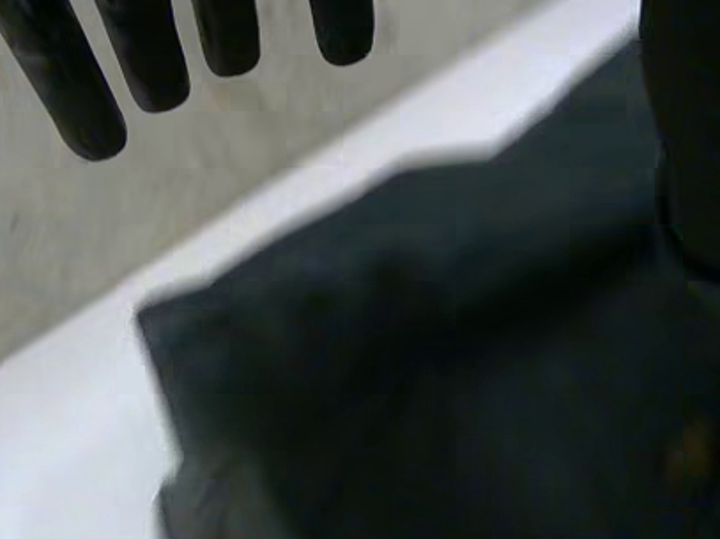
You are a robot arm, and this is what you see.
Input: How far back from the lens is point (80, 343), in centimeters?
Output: Roughly 56.6 cm
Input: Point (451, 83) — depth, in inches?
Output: Roughly 28.6 in
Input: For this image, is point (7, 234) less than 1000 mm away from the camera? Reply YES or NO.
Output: YES
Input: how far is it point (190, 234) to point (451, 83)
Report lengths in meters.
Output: Roughly 0.311 m
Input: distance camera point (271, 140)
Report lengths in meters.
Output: Roughly 0.707 m
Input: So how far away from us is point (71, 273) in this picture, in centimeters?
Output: Roughly 63.7 cm
